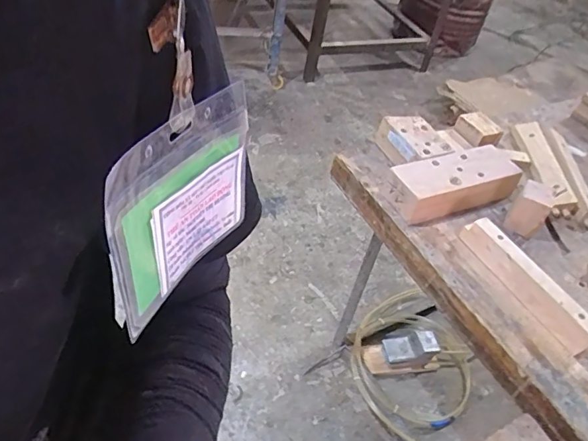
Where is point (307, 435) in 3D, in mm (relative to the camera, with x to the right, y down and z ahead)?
(36, 583, 1316)

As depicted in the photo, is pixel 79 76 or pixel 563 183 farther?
pixel 563 183

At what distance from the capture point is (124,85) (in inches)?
6.95

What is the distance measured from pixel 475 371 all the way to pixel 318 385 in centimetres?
47.5

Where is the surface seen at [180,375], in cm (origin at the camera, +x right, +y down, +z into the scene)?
(-6.3, 8.5, 26.5)

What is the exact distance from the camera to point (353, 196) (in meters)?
0.882

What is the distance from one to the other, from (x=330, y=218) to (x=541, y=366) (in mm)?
1283

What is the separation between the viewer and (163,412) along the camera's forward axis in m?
0.240

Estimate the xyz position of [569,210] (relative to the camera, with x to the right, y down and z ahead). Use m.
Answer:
(0.467, -0.017, 0.844)

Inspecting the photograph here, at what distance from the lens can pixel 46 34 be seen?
0.161 metres

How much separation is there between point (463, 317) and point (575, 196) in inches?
12.56

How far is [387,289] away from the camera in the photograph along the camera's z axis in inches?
67.80

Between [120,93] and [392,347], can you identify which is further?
[392,347]

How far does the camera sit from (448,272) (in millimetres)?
738

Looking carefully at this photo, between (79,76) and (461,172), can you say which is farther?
(461,172)

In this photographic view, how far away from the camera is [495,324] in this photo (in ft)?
2.230

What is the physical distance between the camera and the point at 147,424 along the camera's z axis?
23.0 centimetres

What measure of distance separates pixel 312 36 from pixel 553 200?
6.673 ft

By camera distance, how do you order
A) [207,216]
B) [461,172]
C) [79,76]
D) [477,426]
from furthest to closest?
[477,426] → [461,172] → [207,216] → [79,76]

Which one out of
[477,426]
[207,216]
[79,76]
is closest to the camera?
[79,76]

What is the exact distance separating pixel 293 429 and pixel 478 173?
2.870 ft

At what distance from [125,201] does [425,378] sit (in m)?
1.435

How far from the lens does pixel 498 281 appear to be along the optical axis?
73.5cm
